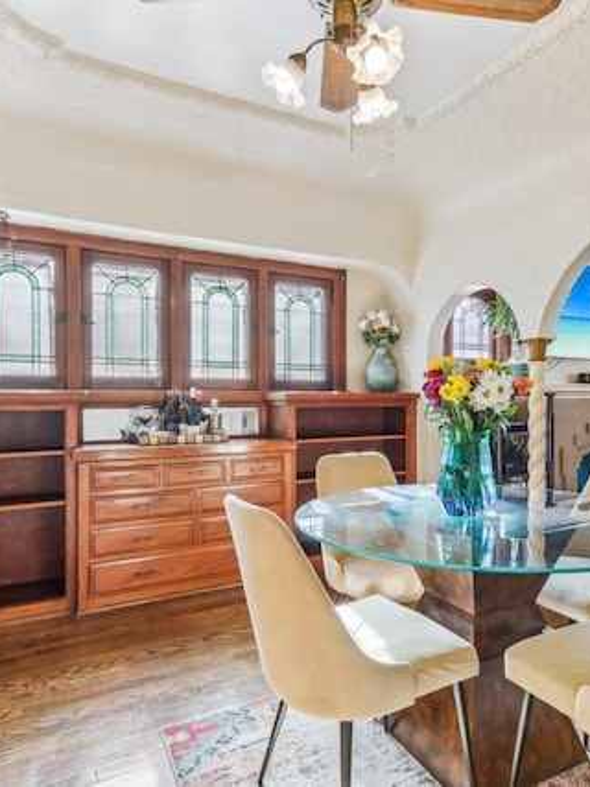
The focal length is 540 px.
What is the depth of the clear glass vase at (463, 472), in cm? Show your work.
Edge pixels: (464, 430), (464, 516)
Actual size: about 33.8 cm
Size in the image = 516 - 430 = 86 px
Distance from the camera = focal length * actual size / size in the image = 540 * 33.8 / 86 = 212.2 cm
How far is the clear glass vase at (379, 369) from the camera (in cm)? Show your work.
Edge pixels: (382, 346), (382, 392)
Actual size: about 37.6 cm
Size in the image = 392 - 346 = 46 px
Distance from the camera = focal length * actual size / size in the image = 540 * 37.6 / 46 = 441.4 cm
